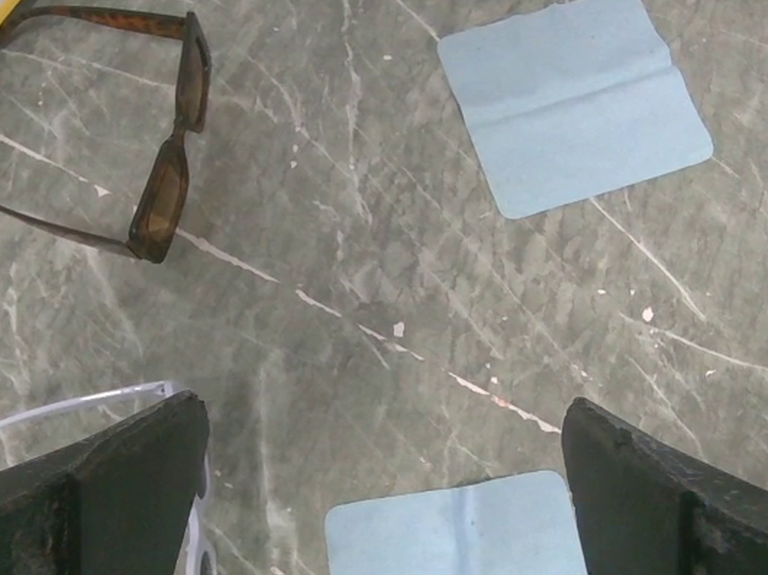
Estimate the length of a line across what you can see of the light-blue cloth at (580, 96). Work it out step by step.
Actual span ≈ 13.8 cm
Edge pixels: (470, 132), (674, 67)
Span in the image = √((674 − 470)² + (132 − 67)²) = 214 px
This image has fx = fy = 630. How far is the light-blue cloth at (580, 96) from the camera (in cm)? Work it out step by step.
Distance from the camera = focal length × actual span / span in the image = 630 × 13.8 / 214 = 40.6 cm
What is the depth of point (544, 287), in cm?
36.1
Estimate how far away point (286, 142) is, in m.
0.384
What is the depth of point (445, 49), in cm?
39.7
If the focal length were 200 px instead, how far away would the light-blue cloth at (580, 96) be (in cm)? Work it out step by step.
Distance from the camera = focal length × actual span / span in the image = 200 × 13.8 / 214 = 12.9 cm
